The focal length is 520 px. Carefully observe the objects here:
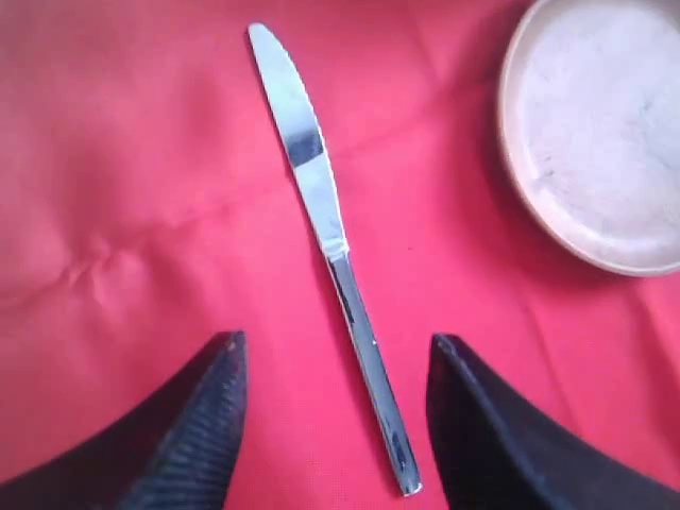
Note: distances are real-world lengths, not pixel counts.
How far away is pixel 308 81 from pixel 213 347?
0.485 feet

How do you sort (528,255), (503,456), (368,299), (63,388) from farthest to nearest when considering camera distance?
(528,255), (368,299), (63,388), (503,456)

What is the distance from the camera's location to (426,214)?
0.769 feet

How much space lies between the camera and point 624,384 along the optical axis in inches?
10.14

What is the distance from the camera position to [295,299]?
21.8cm

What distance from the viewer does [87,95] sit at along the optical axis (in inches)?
7.92

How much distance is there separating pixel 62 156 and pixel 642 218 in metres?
0.258

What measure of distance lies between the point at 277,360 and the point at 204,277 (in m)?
0.045

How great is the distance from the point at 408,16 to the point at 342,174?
7.8cm

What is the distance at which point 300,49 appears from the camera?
0.223 m

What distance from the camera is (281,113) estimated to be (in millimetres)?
219

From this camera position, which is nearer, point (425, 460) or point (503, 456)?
point (503, 456)

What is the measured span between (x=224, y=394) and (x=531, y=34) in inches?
8.56

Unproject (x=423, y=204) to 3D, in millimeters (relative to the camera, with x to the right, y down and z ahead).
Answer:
(38, -12, 234)

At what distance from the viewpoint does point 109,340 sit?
0.653ft

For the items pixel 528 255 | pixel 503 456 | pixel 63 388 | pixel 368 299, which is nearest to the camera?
pixel 503 456

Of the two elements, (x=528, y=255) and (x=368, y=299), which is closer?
(x=368, y=299)

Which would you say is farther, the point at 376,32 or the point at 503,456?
the point at 376,32

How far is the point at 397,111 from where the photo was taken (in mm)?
233

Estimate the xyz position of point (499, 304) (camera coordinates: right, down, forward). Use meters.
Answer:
(0.075, 0.034, 0.242)

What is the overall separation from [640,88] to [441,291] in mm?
143

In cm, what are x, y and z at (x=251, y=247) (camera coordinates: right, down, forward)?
(-3.5, 0.7, 21.4)

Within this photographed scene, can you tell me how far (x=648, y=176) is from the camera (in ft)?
0.848
